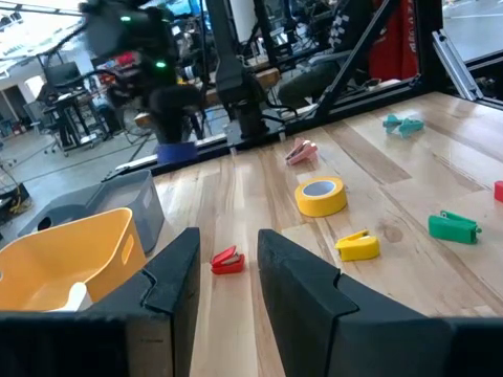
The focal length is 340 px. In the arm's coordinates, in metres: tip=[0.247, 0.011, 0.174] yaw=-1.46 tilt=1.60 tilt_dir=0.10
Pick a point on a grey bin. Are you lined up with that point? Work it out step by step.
Grey bin: at (137, 198)
Going straight down, the gripper lands: below the image
Offset right in the image ≈ -0.134 m
Offset up in the image ≈ 0.366 m
Image right, in the arm's axes = (cos(yaw), sin(yaw)) = (cos(-1.46), sin(-1.46)) = (0.111, -0.994)
Image up, in the arm's axes = (-sin(yaw), cos(yaw)) = (0.994, 0.111)
Move = offset right × image right + offset up × image up = -0.134 × (0.111, -0.994) + 0.366 × (0.994, 0.111) = (0.349, 0.174) m
Goal = tip + move = (0.247, 0.011) + (0.349, 0.174) = (0.596, 0.185) m
Length of the move = √(0.349² + 0.174²) = 0.390 m
Lined up (within 0.02 m)? 0.390 ≥ 0.02, so no
